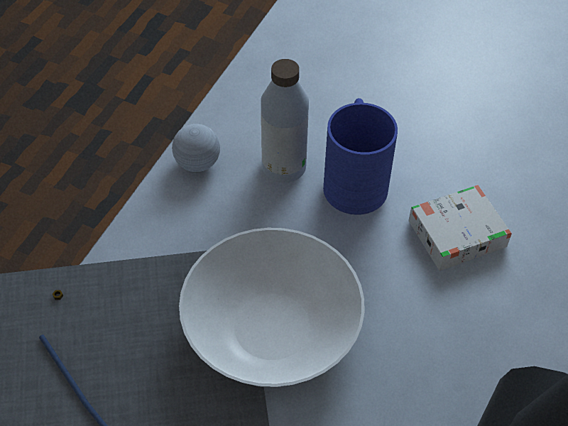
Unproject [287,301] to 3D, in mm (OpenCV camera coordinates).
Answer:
(4, 95, 974)

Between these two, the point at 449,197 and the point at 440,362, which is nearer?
the point at 440,362

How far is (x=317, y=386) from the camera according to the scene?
0.920 metres

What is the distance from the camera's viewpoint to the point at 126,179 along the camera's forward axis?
2291mm

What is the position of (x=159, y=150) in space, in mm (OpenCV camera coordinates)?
(-322, -161, 2350)

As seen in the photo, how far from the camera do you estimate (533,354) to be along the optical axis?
944 millimetres

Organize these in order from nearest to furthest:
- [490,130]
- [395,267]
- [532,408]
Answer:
[532,408], [395,267], [490,130]

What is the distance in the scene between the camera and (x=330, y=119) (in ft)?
3.276

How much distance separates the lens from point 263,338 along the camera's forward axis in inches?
37.28

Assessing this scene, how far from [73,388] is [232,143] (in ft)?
1.195

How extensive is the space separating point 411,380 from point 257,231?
8.80 inches

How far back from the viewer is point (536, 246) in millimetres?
1028

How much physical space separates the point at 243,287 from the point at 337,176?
0.163 metres

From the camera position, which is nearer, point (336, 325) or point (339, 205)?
point (336, 325)

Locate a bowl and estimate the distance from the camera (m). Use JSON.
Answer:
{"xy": [271, 307], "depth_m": 0.970}

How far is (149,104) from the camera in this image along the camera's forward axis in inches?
96.44

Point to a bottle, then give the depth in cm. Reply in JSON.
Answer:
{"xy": [284, 123], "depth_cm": 99.9}

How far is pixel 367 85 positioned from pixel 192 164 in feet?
0.890

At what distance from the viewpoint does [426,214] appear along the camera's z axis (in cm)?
102.0
